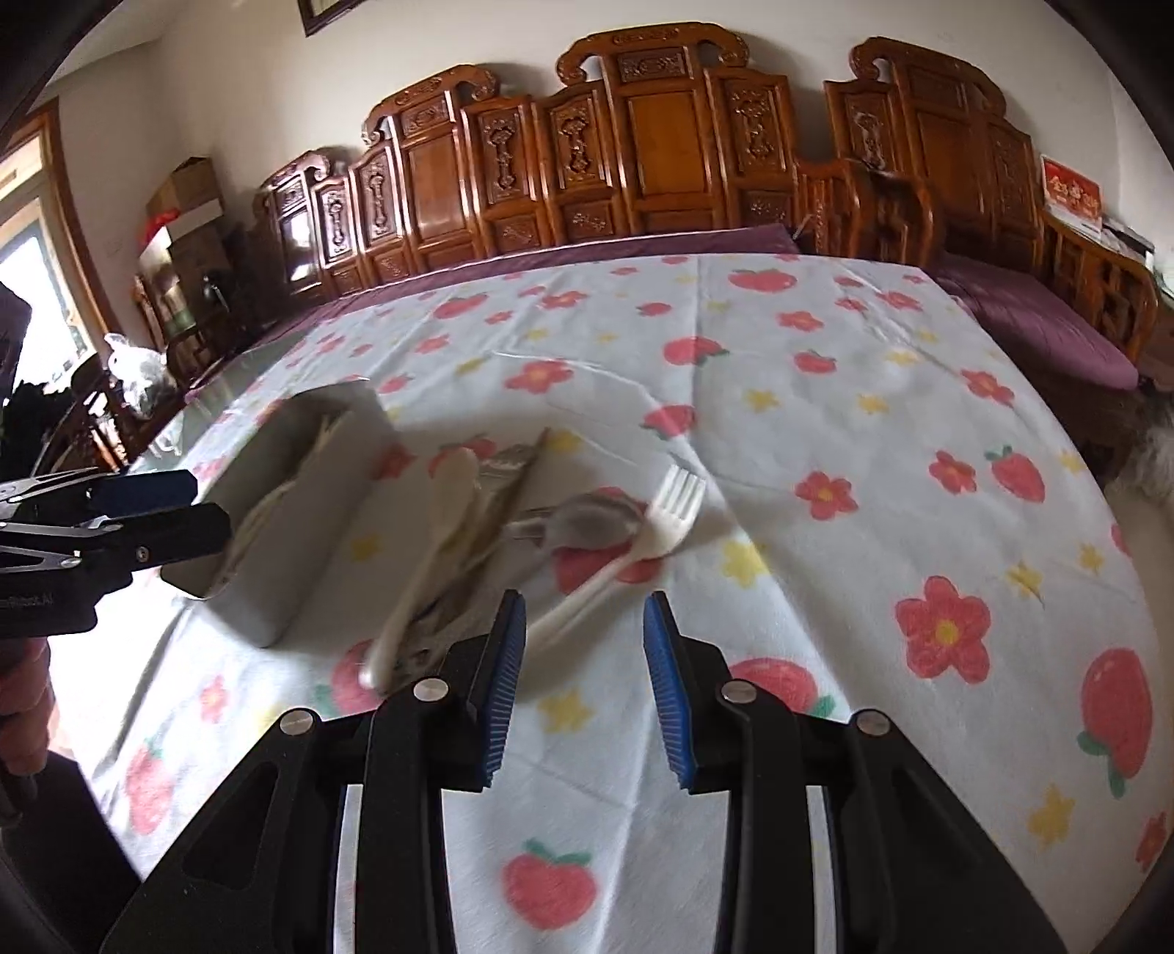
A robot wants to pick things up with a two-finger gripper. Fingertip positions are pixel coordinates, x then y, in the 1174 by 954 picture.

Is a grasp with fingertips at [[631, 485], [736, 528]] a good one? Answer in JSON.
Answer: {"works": true}

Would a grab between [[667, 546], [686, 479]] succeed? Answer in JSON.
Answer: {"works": false, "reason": "slips"}

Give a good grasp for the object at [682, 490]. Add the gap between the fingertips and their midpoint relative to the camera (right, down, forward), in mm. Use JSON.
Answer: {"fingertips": [[638, 495], [720, 526]], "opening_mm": 48, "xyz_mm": [48, 8, 229]}

